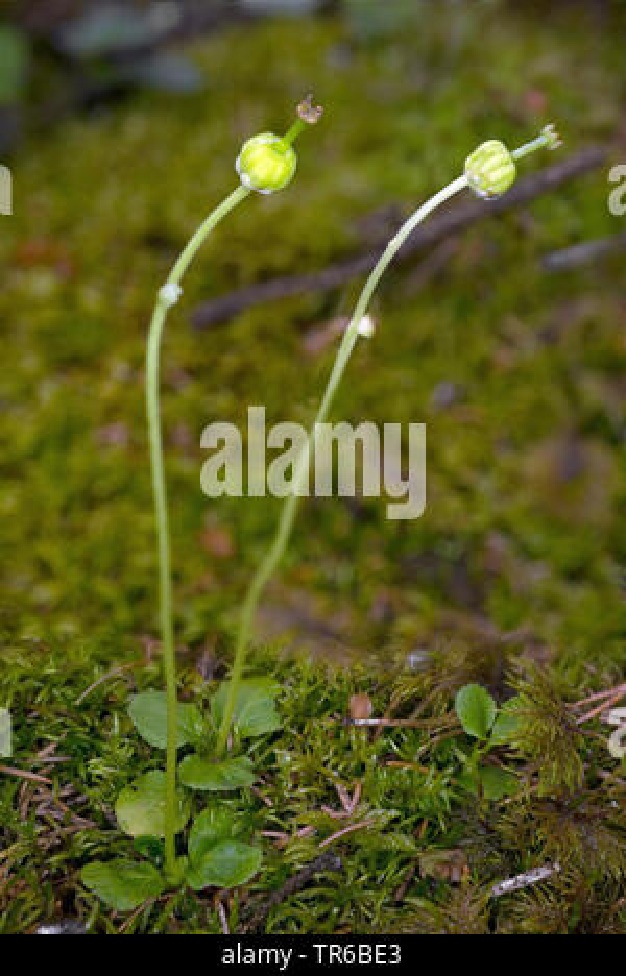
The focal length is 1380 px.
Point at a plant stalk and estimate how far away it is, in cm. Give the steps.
Pixel: (309, 447)
Endpoints: (218, 751), (464, 176)
Apparent size = sqrt((464 - 218)**2 + (751 - 176)**2) = 625 px
Actual size ~ 8.6 cm
Distance from the camera = focal length * actual size / apparent size = 1380 * 8.6 / 625 = 19.0 cm
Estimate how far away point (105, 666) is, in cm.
23.3
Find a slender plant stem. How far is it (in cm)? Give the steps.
Pixel: (159, 505)
Endpoints: (165, 868), (241, 186)
Apparent size = sqrt((241 - 165)**2 + (868 - 186)**2) = 686 px
Actual size ~ 9.1 cm
Distance from the camera = focal length * actual size / apparent size = 1380 * 9.1 / 686 = 18.3 cm
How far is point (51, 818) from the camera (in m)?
0.209
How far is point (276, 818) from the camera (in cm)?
20.9
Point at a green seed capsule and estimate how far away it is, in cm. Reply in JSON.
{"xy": [268, 163], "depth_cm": 18.1}
